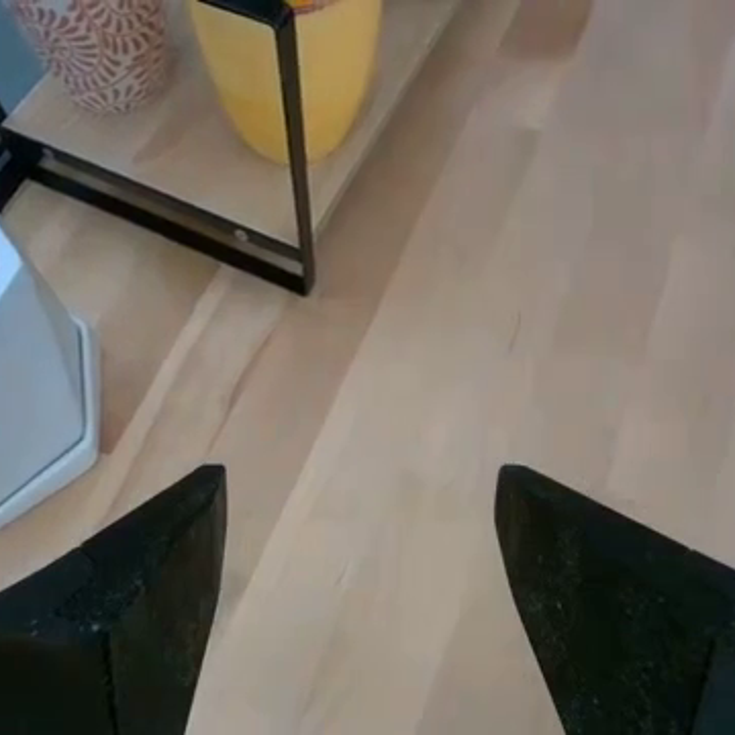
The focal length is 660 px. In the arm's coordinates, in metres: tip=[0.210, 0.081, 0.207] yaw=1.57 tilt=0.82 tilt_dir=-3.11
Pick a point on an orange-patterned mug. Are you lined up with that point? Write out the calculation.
Orange-patterned mug: at (99, 41)
Where the gripper would land if lowered vertically: (339, 631)
Offset right in the image ≈ -0.114 m
Offset up in the image ≈ 0.269 m
Image right, in the arm's axes = (cos(yaw), sin(yaw)) = (cos(1.57), sin(1.57)) = (0.001, 1.000)
Image up, in the arm's axes = (-sin(yaw), cos(yaw)) = (-1.000, 0.001)
Move = offset right × image right + offset up × image up = -0.114 × (0.001, 1.000) + 0.269 × (-1.000, 0.001) = (-0.269, -0.114) m
Goal = tip + move = (0.210, 0.081) + (-0.269, -0.114) = (-0.059, -0.033) m
Distance to move = √((-0.269)² + (-0.114)²) = 0.292 m
Lined up (within 0.02 m)? 0.292 ≥ 0.02, so no
